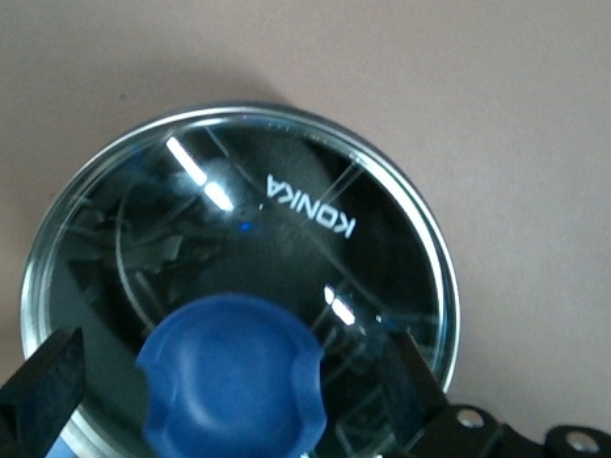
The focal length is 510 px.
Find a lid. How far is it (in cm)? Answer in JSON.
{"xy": [260, 201], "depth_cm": 19.9}
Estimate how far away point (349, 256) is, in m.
0.20
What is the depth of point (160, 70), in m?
0.27
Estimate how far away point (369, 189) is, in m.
0.19
